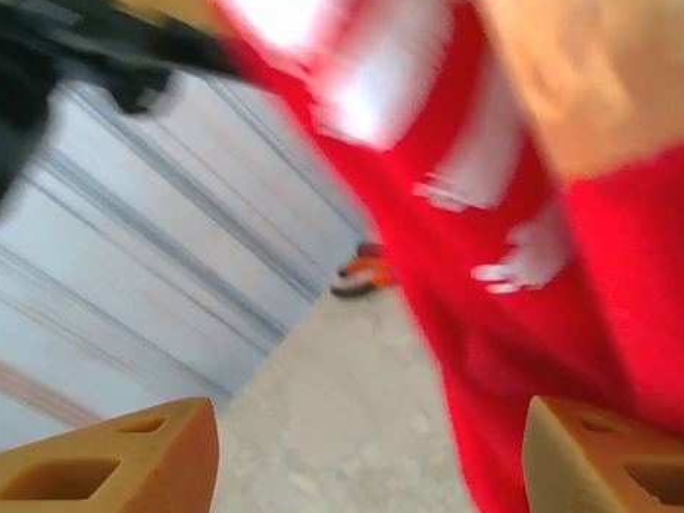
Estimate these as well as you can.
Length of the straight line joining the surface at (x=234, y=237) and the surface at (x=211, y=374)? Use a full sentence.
Going straight from the surface at (x=234, y=237) to the surface at (x=211, y=374) covers 19.0 cm.
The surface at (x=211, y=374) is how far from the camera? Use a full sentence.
The distance from the camera to the surface at (x=211, y=374) is 79.1 cm.
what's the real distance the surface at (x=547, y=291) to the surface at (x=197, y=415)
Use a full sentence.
The vector from the surface at (x=547, y=291) to the surface at (x=197, y=415) has a length of 5.4 cm.
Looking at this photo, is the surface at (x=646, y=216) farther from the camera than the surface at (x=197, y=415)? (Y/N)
N
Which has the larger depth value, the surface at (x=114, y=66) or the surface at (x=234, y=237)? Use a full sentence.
Of the surface at (x=114, y=66) and the surface at (x=234, y=237), the one with the larger depth is the surface at (x=234, y=237).
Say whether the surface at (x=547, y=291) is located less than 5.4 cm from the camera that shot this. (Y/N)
N
